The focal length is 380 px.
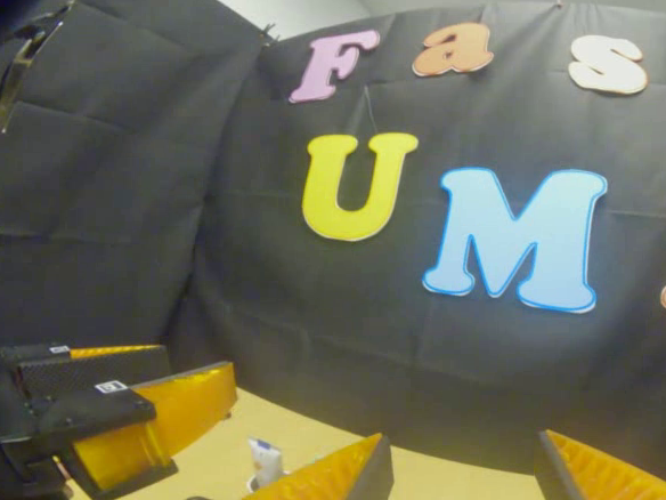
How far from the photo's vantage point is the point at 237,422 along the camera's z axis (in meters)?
0.653

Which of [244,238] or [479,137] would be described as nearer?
[479,137]

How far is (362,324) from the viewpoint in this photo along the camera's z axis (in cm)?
82.1

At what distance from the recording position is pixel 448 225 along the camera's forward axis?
29.70 inches

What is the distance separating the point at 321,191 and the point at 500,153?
47.4 cm

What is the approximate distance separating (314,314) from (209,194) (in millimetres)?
626

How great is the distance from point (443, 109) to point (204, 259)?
874mm

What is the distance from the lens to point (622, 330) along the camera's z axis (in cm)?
49.5

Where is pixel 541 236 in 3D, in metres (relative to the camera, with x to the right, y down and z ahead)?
(0.397, -0.035, 0.623)

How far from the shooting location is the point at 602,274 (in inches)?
21.07

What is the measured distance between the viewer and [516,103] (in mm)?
723

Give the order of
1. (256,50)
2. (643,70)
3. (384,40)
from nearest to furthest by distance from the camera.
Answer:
(643,70) < (384,40) < (256,50)

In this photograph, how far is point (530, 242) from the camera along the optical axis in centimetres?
63.4

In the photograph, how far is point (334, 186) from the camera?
957 millimetres

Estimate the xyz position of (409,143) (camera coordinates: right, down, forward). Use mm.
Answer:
(174, -302, 861)

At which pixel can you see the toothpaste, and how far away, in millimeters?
(265, 460), 371 millimeters

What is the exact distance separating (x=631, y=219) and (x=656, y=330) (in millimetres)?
254

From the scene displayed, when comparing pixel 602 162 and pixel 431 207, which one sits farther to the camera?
pixel 431 207
